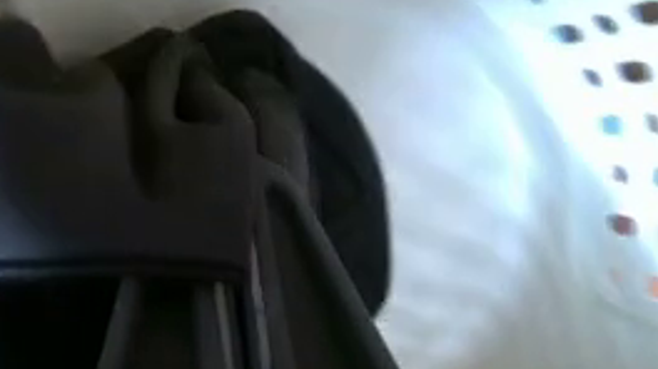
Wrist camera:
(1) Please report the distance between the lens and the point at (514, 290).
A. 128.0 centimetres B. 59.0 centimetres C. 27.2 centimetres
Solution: B. 59.0 centimetres
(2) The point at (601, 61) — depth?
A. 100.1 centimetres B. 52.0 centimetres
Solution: B. 52.0 centimetres
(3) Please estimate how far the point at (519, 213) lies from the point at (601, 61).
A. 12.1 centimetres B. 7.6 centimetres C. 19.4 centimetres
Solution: A. 12.1 centimetres
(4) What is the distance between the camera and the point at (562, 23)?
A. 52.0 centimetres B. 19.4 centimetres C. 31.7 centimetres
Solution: A. 52.0 centimetres
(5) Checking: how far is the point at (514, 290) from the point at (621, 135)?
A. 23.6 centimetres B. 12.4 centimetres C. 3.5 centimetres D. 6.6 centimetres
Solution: B. 12.4 centimetres
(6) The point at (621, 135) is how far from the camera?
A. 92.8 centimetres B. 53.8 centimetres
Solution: B. 53.8 centimetres
